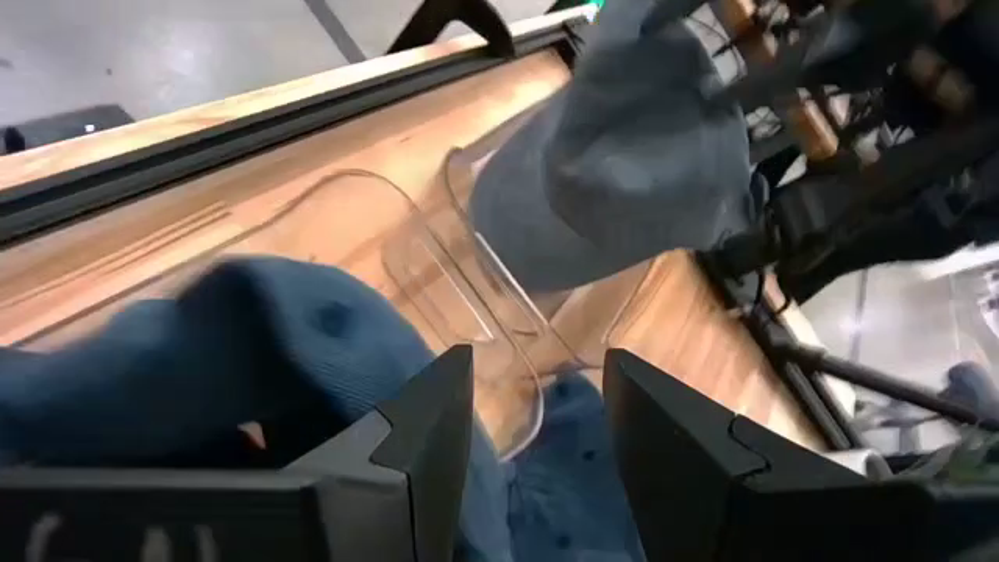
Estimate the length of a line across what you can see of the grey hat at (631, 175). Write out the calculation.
Actual size ~ 20.6 cm
Opposite edges: (547, 289), (712, 67)
Apparent size = sqrt((712 - 547)**2 + (289 - 67)**2) = 277 px
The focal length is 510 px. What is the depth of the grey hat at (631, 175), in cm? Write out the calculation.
Depth = focal length * actual size / apparent size = 510 * 20.6 / 277 = 37.9 cm
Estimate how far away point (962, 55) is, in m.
0.205
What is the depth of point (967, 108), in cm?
21.2
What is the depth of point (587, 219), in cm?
37.8
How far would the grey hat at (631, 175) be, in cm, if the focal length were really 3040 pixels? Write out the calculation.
Depth = focal length * actual size / apparent size = 3040 * 20.6 / 277 = 226.1 cm
